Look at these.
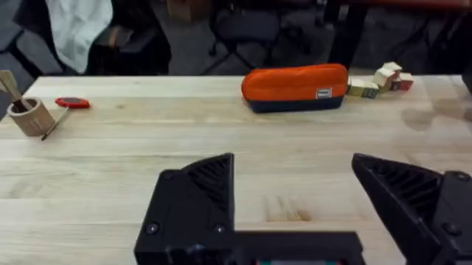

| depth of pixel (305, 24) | 2.459 meters. |
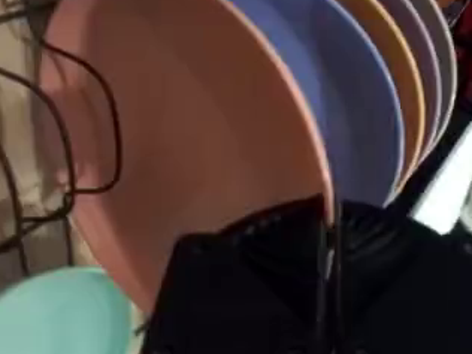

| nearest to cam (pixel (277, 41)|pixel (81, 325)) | Pixel (277, 41). |
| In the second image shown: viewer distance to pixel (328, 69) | 0.246 meters. |
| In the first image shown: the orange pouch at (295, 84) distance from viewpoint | 0.569 meters. |
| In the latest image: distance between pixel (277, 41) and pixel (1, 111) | 0.136 meters. |
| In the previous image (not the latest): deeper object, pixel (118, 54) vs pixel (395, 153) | Pixel (118, 54). |
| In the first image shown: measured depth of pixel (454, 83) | 0.692 meters. |
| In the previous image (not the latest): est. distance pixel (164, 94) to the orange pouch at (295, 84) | 0.315 meters. |
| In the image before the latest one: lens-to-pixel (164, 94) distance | 0.660 meters. |
